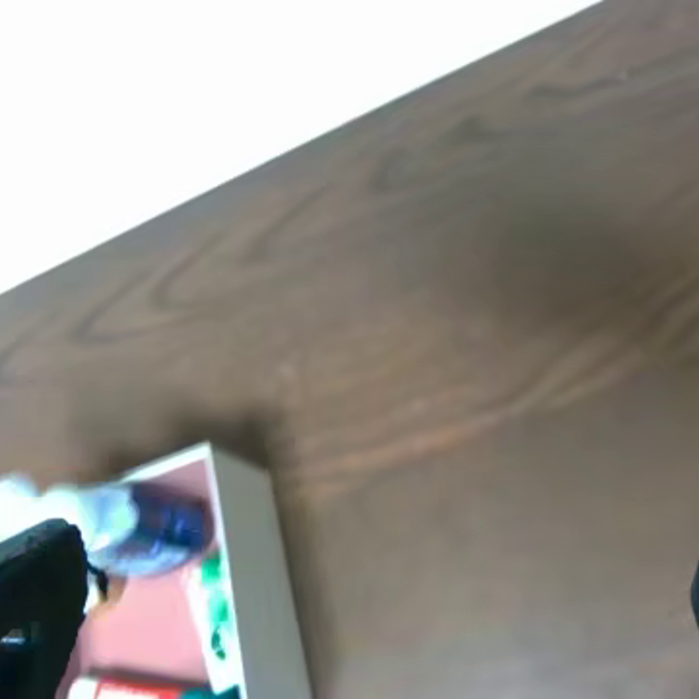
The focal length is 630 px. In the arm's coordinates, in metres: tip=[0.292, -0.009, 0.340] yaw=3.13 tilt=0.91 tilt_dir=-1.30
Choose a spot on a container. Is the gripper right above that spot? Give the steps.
Container: at (253, 562)
Going straight down, the gripper lands at: (571, 622)
Offset right in the image ~ -0.196 m
Offset up in the image ~ 0.036 m
Image right, in the arm's axes = (cos(yaw), sin(yaw)) = (cos(3.13), sin(3.13)) = (-1.000, 0.012)
Image up, in the arm's axes = (-sin(yaw), cos(yaw)) = (-0.012, -1.000)
Move = offset right * image right + offset up * image up = -0.196 * (-1.000, 0.012) + 0.036 * (-0.012, -1.000) = (0.196, -0.038) m
Goal = tip + move = (0.292, -0.009) + (0.196, -0.038) = (0.488, -0.047) m
Distance to move = sqrt(0.196**2 + (-0.038)**2) = 0.200 m
Lined up (within 0.02 m)? 0.200 >= 0.02, so no
